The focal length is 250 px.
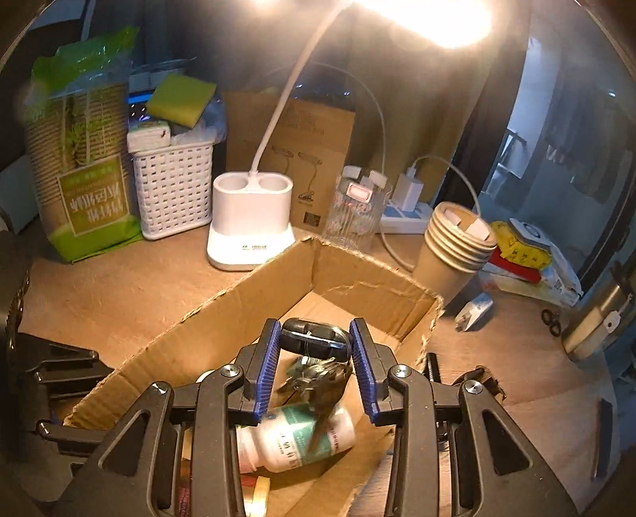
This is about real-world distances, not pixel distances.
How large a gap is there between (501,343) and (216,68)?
1.962 feet

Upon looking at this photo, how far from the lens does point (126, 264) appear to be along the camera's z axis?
22.2 centimetres

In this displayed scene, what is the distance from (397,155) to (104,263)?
0.446 meters

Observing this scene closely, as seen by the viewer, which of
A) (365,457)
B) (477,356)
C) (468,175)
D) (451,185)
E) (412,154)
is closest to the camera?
(365,457)

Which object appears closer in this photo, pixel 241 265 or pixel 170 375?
pixel 170 375

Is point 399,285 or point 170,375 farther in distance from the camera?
point 399,285

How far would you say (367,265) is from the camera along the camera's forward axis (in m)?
0.202

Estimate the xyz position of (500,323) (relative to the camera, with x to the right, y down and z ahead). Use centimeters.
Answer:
(25.6, 8.8, 25.8)

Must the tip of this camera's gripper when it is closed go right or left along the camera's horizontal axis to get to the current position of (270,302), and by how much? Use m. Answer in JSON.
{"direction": "left", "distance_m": 0.038}

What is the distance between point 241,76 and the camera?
0.304 metres

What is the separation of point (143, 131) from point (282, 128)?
0.506 feet

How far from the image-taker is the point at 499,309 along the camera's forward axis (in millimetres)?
279

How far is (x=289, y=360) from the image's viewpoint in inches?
7.43

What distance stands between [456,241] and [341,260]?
10.4cm

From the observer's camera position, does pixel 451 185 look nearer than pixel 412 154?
No

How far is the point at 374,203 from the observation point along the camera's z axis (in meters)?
0.239

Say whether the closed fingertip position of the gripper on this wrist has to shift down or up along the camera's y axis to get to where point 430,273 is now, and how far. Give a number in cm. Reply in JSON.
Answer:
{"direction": "up", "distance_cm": 2.3}

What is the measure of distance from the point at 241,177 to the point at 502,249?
0.411 meters

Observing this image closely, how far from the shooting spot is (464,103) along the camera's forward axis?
0.874 feet

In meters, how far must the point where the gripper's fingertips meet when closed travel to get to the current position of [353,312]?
0.110

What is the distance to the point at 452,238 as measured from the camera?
19.0cm

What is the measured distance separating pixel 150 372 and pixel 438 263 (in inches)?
9.62

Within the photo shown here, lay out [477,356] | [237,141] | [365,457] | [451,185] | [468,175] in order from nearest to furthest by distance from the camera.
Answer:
[365,457] → [477,356] → [237,141] → [468,175] → [451,185]

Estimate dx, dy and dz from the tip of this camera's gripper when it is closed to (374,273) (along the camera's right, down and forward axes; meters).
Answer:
(0.049, -0.025, 0.073)

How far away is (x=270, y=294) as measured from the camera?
0.191m

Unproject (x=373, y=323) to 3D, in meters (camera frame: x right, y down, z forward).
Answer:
(0.056, 0.060, 0.224)

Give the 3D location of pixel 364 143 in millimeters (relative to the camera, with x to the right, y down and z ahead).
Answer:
(76, -178, 342)
